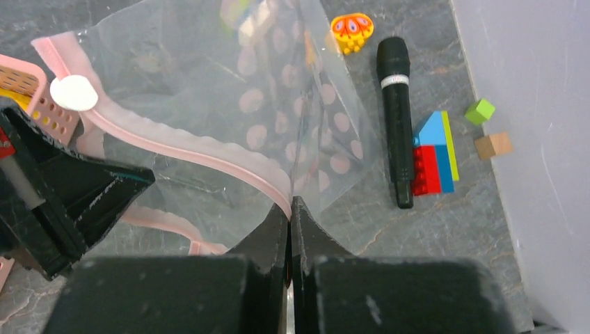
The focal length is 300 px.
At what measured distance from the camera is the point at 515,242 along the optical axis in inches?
16.78

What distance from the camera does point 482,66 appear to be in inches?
18.60

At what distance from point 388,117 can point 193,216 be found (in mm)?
282

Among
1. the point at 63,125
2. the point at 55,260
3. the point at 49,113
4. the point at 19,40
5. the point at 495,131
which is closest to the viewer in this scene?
the point at 55,260

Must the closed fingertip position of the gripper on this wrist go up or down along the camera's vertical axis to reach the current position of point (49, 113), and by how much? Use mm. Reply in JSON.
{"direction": "up", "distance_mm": 71}

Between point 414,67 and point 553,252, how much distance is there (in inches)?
12.44

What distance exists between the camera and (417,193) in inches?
15.15

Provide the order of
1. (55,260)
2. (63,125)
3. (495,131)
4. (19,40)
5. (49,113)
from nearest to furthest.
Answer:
1. (55,260)
2. (49,113)
3. (63,125)
4. (19,40)
5. (495,131)

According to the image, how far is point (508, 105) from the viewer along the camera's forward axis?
44.2cm

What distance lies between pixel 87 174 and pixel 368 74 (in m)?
0.37

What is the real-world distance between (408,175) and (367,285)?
0.38 metres

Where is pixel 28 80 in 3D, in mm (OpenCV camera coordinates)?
(-261, -86, 294)

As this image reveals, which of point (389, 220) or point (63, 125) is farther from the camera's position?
point (389, 220)

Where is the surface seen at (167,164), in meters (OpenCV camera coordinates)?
(-0.153, -0.004, 0.364)

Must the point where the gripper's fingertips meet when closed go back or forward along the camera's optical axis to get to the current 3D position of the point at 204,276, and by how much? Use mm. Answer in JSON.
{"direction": "back", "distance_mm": 117}

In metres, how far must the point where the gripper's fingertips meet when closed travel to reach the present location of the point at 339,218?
0.25

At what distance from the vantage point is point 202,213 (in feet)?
1.18

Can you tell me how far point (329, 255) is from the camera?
7.9cm

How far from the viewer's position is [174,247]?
1.134 ft

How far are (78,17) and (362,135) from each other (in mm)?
403

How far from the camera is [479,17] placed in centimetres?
48.0

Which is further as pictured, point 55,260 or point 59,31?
point 59,31

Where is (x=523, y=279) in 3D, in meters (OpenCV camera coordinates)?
(0.319, 0.154, 0.413)

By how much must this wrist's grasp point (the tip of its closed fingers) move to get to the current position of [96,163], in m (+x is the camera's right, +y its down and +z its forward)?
(-0.128, -0.019, 0.046)

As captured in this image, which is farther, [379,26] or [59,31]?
[379,26]

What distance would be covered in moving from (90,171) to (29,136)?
0.04 metres

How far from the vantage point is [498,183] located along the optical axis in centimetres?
43.7
